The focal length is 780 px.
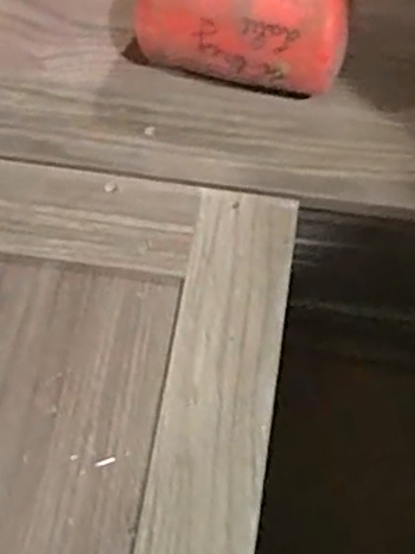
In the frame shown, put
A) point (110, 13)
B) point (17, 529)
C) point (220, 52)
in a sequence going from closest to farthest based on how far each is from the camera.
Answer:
point (17, 529) < point (220, 52) < point (110, 13)

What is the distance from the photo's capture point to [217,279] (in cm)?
38.9

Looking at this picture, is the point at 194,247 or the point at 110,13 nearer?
the point at 194,247

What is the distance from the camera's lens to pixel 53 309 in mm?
390

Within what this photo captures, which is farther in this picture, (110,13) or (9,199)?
(110,13)

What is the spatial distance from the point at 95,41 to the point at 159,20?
73 mm

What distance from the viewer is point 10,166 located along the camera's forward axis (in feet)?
1.35

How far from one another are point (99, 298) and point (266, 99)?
14.1 cm

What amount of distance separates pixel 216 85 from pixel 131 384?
0.17 meters

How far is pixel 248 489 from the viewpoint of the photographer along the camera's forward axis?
352mm

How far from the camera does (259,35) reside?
0.38 metres

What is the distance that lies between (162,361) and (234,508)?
7.5 cm

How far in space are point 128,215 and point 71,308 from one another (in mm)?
55

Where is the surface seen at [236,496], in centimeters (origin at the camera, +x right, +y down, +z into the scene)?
(1.3, 9.6, 35.1)

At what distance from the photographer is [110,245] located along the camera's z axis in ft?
1.31

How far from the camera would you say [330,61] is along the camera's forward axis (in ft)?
1.24

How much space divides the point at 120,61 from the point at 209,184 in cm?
9.5

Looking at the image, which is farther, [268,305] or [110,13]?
[110,13]

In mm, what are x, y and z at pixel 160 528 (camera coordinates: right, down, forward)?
(-20, 108, 348)

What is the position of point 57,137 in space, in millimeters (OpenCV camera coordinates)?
(-80, -75, 421)

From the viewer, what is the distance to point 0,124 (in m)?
0.42

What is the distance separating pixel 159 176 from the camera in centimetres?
41.1

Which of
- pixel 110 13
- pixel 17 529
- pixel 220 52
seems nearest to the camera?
pixel 17 529
